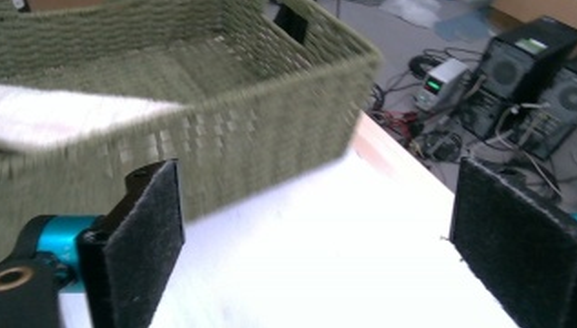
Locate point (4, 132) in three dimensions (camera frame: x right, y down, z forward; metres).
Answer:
(-0.240, -0.027, 0.324)

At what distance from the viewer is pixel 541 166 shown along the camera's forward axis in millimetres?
1459

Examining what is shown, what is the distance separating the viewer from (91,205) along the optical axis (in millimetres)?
243

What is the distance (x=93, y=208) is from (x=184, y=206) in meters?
0.07

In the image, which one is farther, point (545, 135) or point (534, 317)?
point (545, 135)

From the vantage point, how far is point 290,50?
0.41 m

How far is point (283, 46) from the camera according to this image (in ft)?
1.39

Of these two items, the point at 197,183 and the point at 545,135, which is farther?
the point at 545,135

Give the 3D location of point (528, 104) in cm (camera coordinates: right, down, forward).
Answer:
(82.5, -20.3, 138.1)

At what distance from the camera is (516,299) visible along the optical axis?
8.3 centimetres

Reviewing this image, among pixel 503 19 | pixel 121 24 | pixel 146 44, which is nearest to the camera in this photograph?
pixel 121 24

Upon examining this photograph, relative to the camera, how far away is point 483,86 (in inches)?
57.13

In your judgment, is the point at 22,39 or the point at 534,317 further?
the point at 22,39

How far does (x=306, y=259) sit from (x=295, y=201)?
59 mm

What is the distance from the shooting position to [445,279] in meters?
0.32

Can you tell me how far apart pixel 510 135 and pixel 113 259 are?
1.70 m

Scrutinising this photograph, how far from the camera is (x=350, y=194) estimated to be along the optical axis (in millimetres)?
370

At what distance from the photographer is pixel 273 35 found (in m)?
0.43

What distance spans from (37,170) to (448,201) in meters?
0.35

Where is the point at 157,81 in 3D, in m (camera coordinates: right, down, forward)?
(-0.146, -0.092, 0.437)

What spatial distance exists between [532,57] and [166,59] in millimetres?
1267

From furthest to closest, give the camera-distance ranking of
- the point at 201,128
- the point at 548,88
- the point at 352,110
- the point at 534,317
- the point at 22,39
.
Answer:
1. the point at 548,88
2. the point at 22,39
3. the point at 352,110
4. the point at 201,128
5. the point at 534,317

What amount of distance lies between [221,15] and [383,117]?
1120 mm
